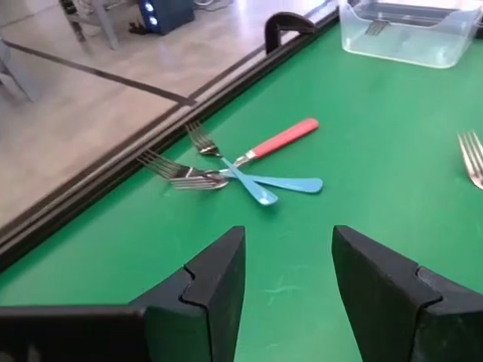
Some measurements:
Which way to the orange-handled fork at 481,171 from the tool tip, left or right?
1: left
2: right
-> 2
How far forward, along the gripper's axis, is the orange-handled fork at 481,171 from the tips of the jaws?
1: 13.1 cm
2: 21.0 cm
-> 2
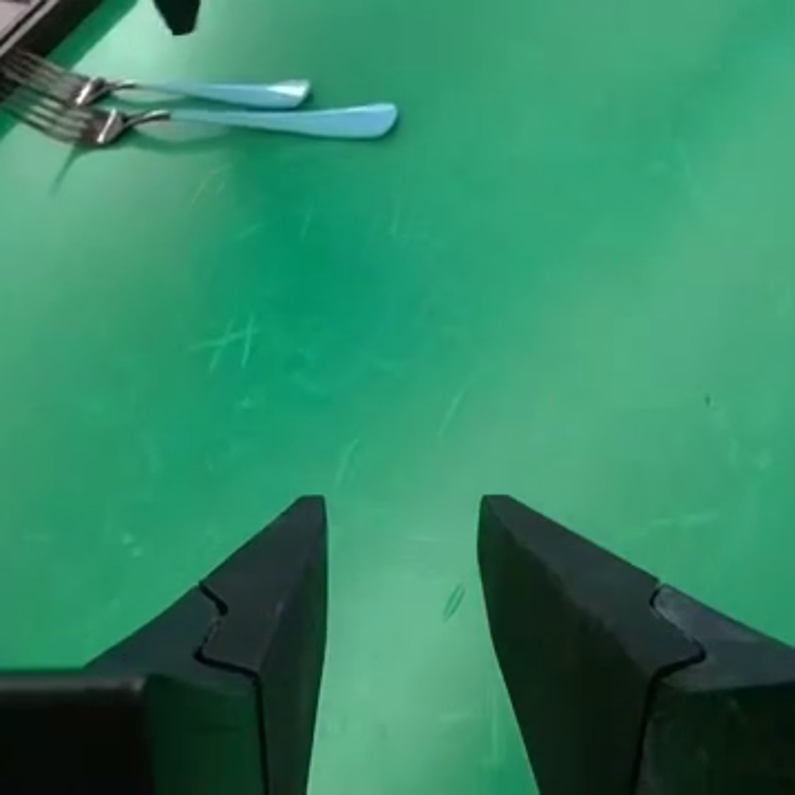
Which way to the fork at 69,87 from the tool tip, left or right?
1: right
2: left
-> 2
How far forward, along the gripper's axis, is the fork at 69,87 from the tips of the jaws?
1: 9.6 cm
2: 33.0 cm
3: 5.2 cm
4: 17.8 cm
-> 2
